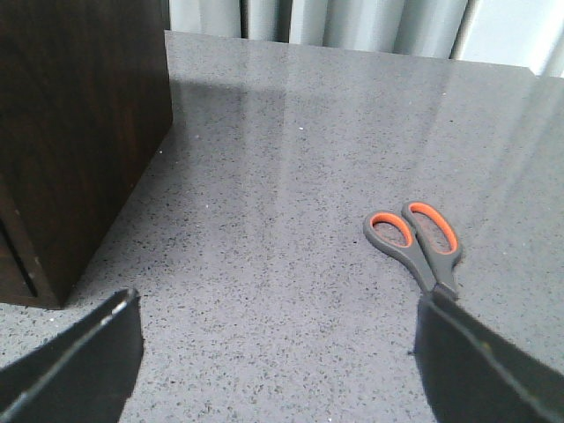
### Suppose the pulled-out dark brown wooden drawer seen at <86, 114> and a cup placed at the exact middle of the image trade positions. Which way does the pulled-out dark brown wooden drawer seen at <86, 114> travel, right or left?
right

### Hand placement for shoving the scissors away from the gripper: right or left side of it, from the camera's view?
left

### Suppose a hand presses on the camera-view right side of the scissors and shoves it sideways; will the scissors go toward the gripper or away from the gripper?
toward the gripper

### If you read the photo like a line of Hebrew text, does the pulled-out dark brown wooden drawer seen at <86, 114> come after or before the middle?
after

